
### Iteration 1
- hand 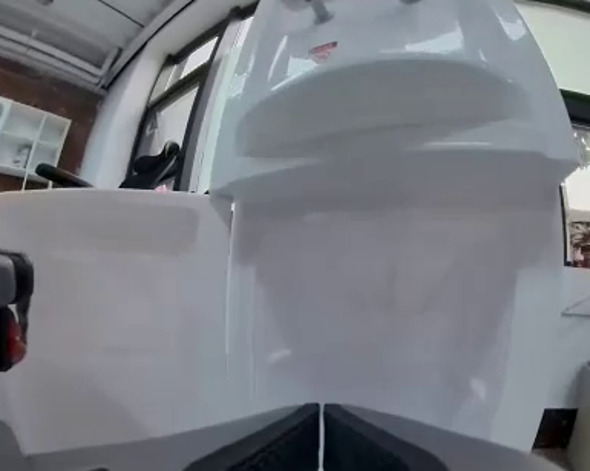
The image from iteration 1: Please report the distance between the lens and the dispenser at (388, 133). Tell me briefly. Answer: The camera is 13.3 centimetres from the dispenser at (388, 133).

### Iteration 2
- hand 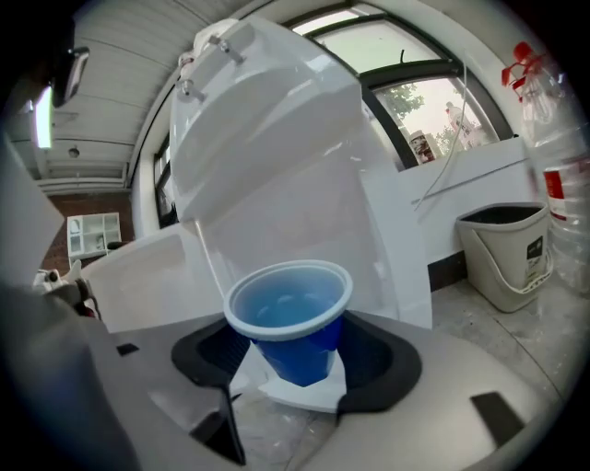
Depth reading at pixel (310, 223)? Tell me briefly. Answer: Roughly 28.4 centimetres from the viewpoint.

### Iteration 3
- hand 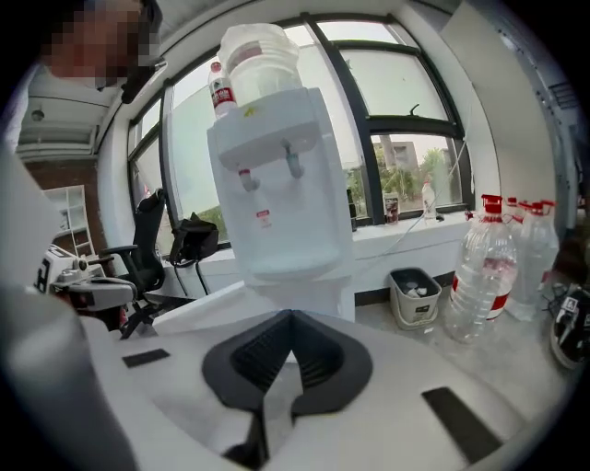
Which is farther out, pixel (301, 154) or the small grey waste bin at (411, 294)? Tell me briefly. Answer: The small grey waste bin at (411, 294), by depth.
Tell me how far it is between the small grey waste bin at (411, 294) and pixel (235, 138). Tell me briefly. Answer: Roughly 77.6 centimetres in a straight line.
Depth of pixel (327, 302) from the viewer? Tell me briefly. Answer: Approximately 37.8 centimetres.
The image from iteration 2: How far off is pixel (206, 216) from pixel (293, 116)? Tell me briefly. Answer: Roughly 17.9 centimetres.
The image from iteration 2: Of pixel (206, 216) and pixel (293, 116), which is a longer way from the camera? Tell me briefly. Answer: Farther: pixel (206, 216)
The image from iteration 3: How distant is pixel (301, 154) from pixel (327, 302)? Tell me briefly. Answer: Estimated: 38.9 centimetres.
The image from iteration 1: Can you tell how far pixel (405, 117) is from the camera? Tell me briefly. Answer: The depth is 12.5 centimetres.
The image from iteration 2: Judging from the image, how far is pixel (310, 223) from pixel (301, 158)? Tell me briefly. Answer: Estimated: 15.9 centimetres.
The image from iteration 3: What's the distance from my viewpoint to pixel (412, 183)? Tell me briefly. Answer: I'd say 79.1 centimetres.
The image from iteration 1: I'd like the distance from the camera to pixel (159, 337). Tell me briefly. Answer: Roughly 21.2 centimetres from the viewpoint.
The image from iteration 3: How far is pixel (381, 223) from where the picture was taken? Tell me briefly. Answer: 79.3 centimetres from the camera.
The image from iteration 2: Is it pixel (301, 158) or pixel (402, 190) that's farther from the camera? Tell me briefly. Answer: Pixel (301, 158) is the farther one.
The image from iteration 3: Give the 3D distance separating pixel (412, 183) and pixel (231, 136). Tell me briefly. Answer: ~113.4 centimetres
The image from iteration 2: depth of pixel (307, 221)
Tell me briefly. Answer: Estimated at 28.4 centimetres.
